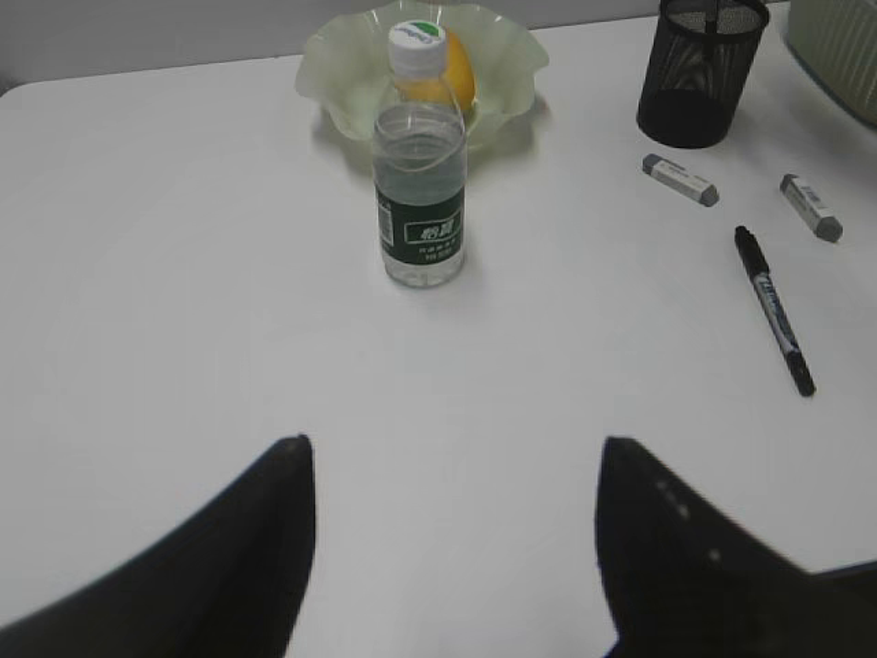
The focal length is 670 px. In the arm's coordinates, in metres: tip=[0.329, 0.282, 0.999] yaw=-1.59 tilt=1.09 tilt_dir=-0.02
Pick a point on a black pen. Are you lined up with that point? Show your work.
Black pen: at (757, 266)
Going straight down, the gripper lands: below the picture
Offset right in the picture ≈ 0.213 m
Offset up in the picture ≈ 0.272 m
Picture right, in the arm's axes = (cos(yaw), sin(yaw)) = (cos(-1.59), sin(-1.59)) = (-0.019, -1.000)
Picture up, in the arm's axes = (-sin(yaw), cos(yaw)) = (1.000, -0.019)
Move = offset right × picture right + offset up × picture up = 0.213 × (-0.019, -1.000) + 0.272 × (1.000, -0.019) = (0.268, -0.218) m
Target = tip + move = (0.329, 0.282) + (0.268, -0.218) = (0.597, 0.064) m
Distance to move = √(0.268² + (-0.218)²) = 0.345 m
Lined up (within 0.02 m)? 0.345 ≥ 0.02, so no
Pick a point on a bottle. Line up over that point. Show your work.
Bottle: at (418, 143)
Going straight down, the gripper lands: below the picture
Offset right in the picture ≈ -0.016 m
Offset up in the picture ≈ 0.269 m
Picture right, in the arm's axes = (cos(yaw), sin(yaw)) = (cos(-1.59), sin(-1.59)) = (-0.019, -1.000)
Picture up, in the arm's axes = (-sin(yaw), cos(yaw)) = (1.000, -0.019)
Move = offset right × picture right + offset up × picture up = -0.016 × (-0.019, -1.000) + 0.269 × (1.000, -0.019) = (0.269, 0.011) m
Target = tip + move = (0.329, 0.282) + (0.269, 0.011) = (0.598, 0.293) m
Distance to move = √(0.269² + 0.011²) = 0.269 m
Already lined up (within 0.02 m)? 0.269 ≥ 0.02, so no
